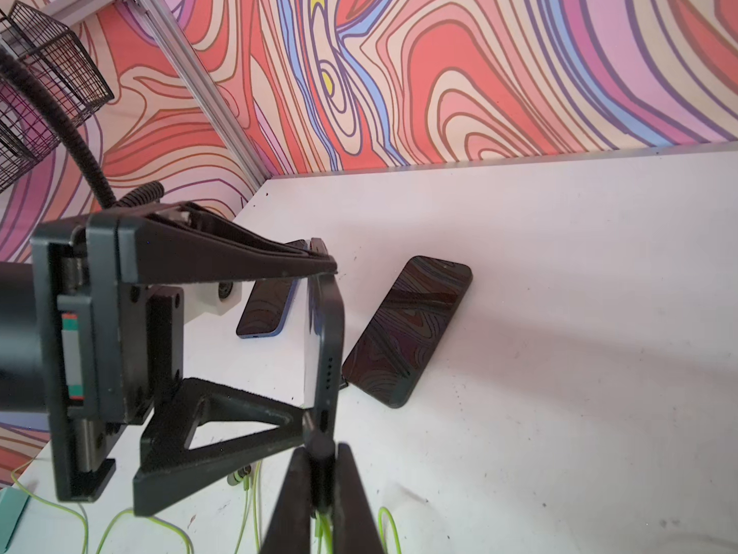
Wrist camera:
Q: Which is nearer to the camera, would you say: the port located at (323, 418) or the table located at (595, 280)?
A: port
Q: Work out how far the port located at (323, 418) is from the table located at (595, 280). Answer in cm.
A: 28.0
Q: What is the direct line distance between the surface at (19, 228) and the plug located at (323, 466) in cm?
A: 61.3
Q: How far does the camera sit from the plug located at (323, 466) in cm?
A: 8.5
Q: Which has more distance from the camera: the surface at (543, 248) or the surface at (214, 179)?
A: surface at (214, 179)
Q: Checking: how far is the surface at (652, 497) from my camera right now in cm?
A: 21.7
Q: How far is the surface at (652, 497) away from the surface at (543, 248) in cm?
A: 19.2
